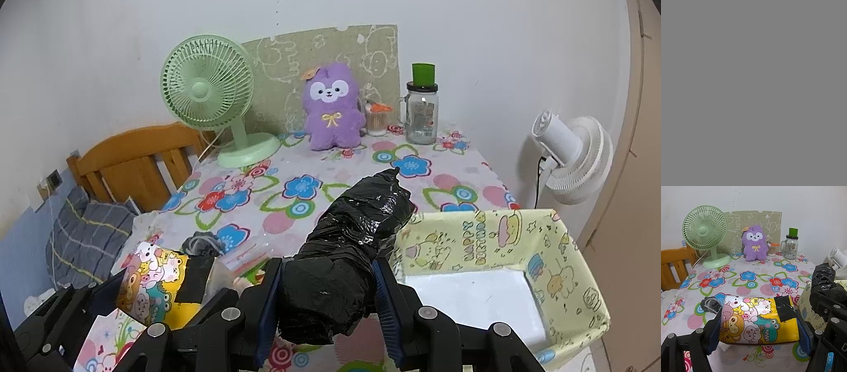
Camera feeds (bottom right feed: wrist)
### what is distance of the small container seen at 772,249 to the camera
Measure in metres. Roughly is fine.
Approx. 0.62 metres

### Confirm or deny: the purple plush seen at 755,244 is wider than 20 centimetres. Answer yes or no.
No

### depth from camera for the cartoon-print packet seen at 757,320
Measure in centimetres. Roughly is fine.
Approx. 9 centimetres

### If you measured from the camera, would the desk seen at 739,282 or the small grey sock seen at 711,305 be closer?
The small grey sock

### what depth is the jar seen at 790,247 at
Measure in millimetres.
Approx. 565 millimetres

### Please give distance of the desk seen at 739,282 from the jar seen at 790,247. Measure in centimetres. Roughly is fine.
Approx. 36 centimetres

